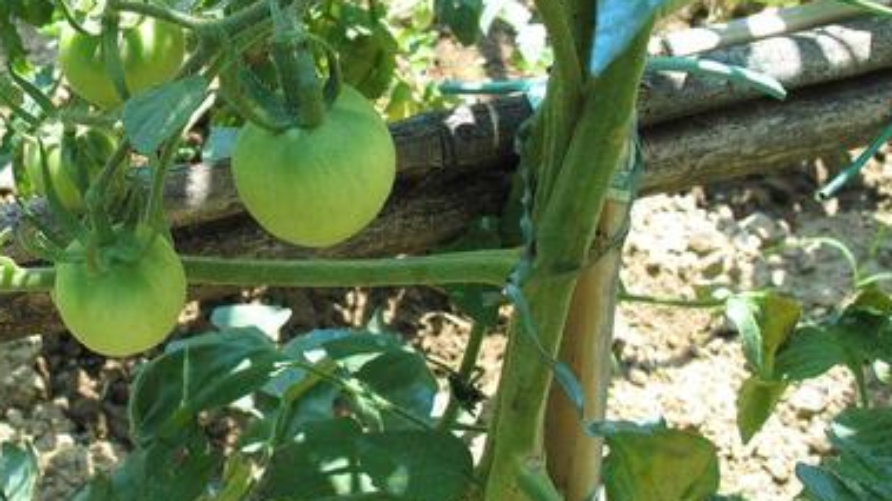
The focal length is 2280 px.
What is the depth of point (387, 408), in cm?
103.8
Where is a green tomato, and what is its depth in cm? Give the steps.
Location: (316, 172)
Edge pixels: (243, 203), (391, 144)
Apparent size = √((391 − 243)² + (203 − 144)²) = 159 px
True size ≈ 5.4 cm
Distance = focal length × true size ÷ apparent size = 2280 × 5.4 ÷ 159 = 77.4 cm
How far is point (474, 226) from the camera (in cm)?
111.6
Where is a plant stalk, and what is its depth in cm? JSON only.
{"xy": [554, 297], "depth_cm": 92.1}
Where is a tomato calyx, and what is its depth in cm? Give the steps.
Location: (293, 81)
Edge pixels: (271, 130), (309, 34)
Apparent size = √((309 − 271)² + (130 − 34)²) = 103 px
True size ≈ 3.5 cm
Distance = focal length × true size ÷ apparent size = 2280 × 3.5 ÷ 103 = 77.5 cm
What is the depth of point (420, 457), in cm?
97.1
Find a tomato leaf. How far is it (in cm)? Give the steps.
Location: (370, 466)
Edge pixels: (269, 469), (471, 466)
Apparent size = √((471 − 269)² + (469 − 466)²) = 202 px
True size ≈ 8.7 cm
Distance = focal length × true size ÷ apparent size = 2280 × 8.7 ÷ 202 = 98.2 cm
